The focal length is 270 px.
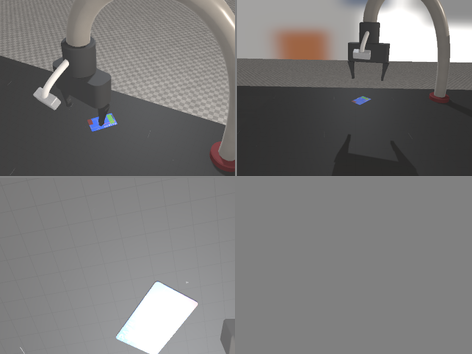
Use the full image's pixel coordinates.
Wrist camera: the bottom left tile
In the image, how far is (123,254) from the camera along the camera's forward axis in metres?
0.268

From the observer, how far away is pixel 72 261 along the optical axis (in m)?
0.274

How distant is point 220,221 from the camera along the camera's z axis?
24.7 centimetres

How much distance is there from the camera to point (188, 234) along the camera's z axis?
0.836ft

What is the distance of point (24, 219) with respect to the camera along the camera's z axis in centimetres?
25.7

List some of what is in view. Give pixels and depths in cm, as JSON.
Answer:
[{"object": "card", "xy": [156, 319], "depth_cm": 30.0}]

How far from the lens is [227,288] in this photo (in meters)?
0.280
